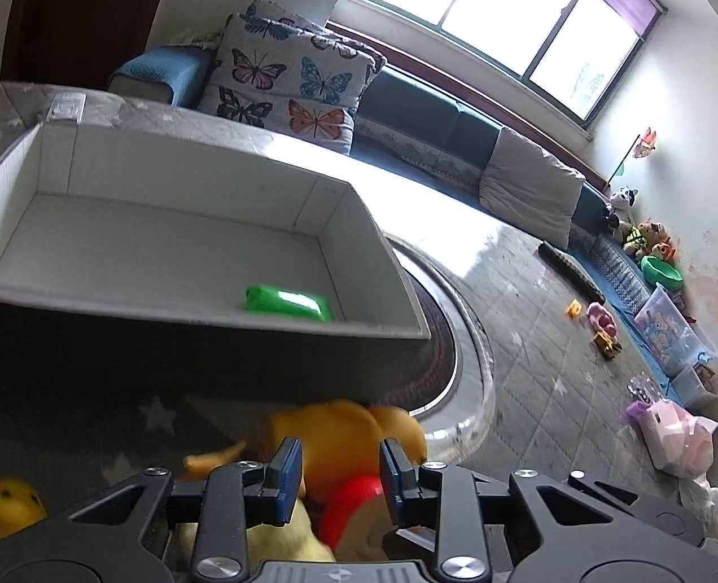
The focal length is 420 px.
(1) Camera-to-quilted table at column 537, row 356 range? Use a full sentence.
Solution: In this image, the depth of the quilted table at column 537, row 356 is roughly 43.7 cm.
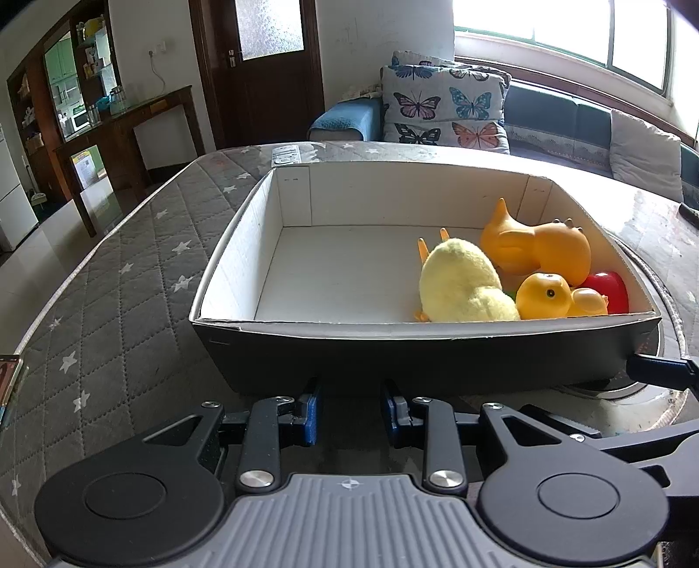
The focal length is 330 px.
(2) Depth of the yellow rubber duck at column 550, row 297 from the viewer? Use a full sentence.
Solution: The z-distance from the camera to the yellow rubber duck at column 550, row 297 is 15.5 cm.
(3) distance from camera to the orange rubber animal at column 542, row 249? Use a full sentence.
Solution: The orange rubber animal at column 542, row 249 sits 19.4 cm from the camera.
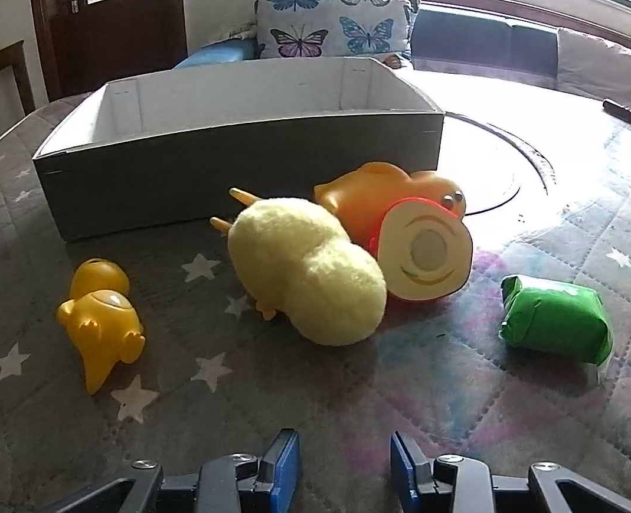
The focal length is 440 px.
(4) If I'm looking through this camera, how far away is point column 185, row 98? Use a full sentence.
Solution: Relative to the camera, point column 185, row 98 sits at a depth of 41.6 cm.
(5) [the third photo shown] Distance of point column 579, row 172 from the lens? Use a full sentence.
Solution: The scene depth at point column 579, row 172 is 38.6 cm.
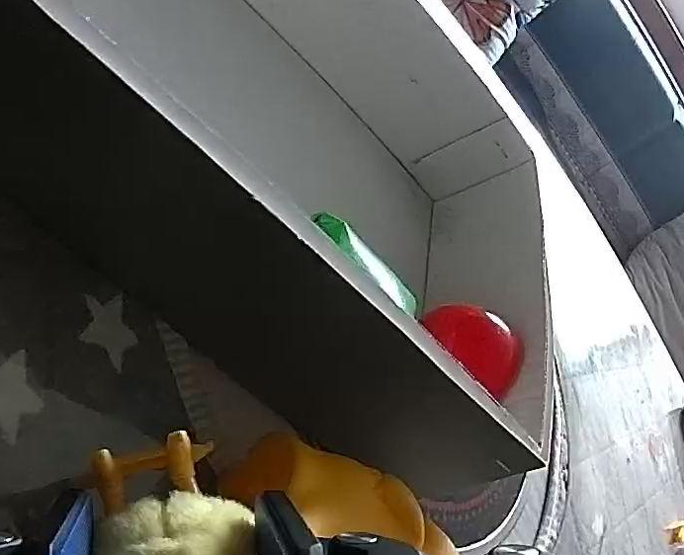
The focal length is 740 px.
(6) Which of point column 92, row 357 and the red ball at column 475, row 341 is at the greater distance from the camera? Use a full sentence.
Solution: Of point column 92, row 357 and the red ball at column 475, row 341, the one sitting further away is the red ball at column 475, row 341.
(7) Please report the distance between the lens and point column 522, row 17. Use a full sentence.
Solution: The distance from the camera to point column 522, row 17 is 160.5 cm.
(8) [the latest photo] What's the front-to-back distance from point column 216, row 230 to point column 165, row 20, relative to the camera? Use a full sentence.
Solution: Seen from the camera, point column 165, row 20 lies further off than point column 216, row 230 by about 9.7 cm.
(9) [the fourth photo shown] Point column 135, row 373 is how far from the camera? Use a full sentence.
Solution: Measured from the camera, point column 135, row 373 is 21.7 cm away.
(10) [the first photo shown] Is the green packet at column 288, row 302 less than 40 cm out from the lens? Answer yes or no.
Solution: yes
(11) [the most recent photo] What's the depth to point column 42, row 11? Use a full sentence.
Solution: Seen from the camera, point column 42, row 11 lies at a depth of 14.7 cm.
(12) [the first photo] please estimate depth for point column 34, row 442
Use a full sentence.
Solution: Measured from the camera, point column 34, row 442 is 15.7 cm away.
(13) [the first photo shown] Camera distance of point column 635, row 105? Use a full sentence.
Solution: The estimated depth of point column 635, row 105 from the camera is 229.2 cm.
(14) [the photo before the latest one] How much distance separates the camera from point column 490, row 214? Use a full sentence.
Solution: The estimated depth of point column 490, row 214 from the camera is 31.1 cm.
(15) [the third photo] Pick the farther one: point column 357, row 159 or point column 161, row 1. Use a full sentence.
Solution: Comparing point column 357, row 159 with point column 161, row 1, the object at greater depth is point column 161, row 1.
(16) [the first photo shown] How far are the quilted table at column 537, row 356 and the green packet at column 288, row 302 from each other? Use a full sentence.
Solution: Measured in 3D, the distance from the quilted table at column 537, row 356 to the green packet at column 288, row 302 is 30.3 cm.
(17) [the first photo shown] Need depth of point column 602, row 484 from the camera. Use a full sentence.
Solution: The estimated depth of point column 602, row 484 from the camera is 17.9 cm.
